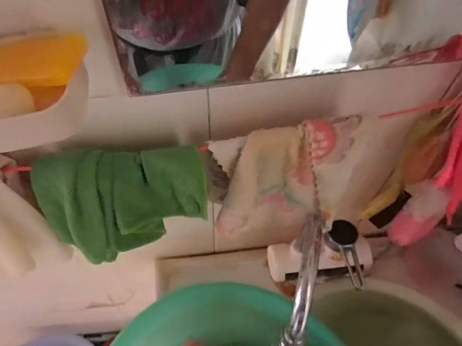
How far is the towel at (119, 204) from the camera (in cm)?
36.9
